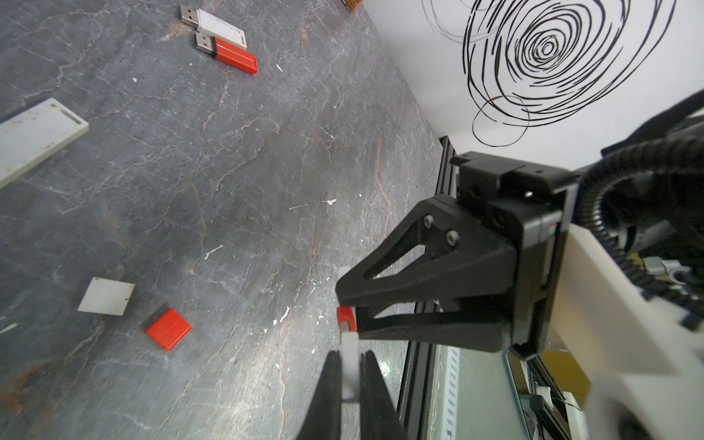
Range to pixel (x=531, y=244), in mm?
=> 102 mm
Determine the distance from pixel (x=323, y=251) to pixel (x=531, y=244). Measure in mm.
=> 184 mm
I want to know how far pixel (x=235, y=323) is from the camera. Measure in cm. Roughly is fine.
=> 18 cm
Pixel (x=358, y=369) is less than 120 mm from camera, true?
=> yep
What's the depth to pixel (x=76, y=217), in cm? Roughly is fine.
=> 13 cm
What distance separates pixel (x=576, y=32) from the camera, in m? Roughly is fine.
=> 0.46 m
